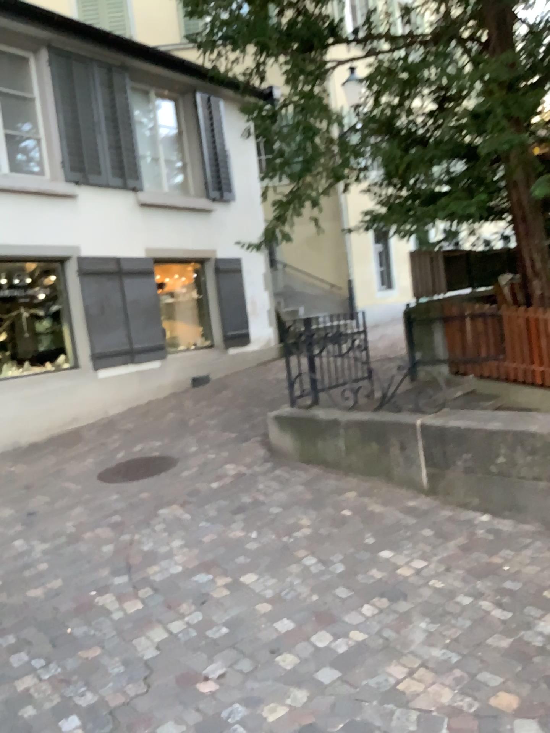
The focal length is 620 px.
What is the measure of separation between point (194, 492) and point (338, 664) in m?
2.39

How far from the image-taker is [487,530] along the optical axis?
3.69 metres

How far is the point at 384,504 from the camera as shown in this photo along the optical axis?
13.8 ft

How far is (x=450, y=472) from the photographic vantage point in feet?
13.8

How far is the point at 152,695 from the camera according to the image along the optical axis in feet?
7.91

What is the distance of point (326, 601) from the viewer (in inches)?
118

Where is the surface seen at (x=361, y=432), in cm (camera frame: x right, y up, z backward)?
(69, -58, -485)

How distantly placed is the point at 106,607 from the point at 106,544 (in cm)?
83

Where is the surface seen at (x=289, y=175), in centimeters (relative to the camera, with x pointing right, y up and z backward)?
(11, 126, -423)

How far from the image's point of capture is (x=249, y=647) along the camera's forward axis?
267 centimetres

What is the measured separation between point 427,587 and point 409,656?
22.6 inches

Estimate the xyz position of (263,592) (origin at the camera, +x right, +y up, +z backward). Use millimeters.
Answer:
(-52, -1190, -3137)

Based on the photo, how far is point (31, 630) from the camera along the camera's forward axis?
2969mm

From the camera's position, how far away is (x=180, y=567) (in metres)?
3.50

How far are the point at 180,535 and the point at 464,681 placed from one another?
2.07m

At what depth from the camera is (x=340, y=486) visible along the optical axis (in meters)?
4.59
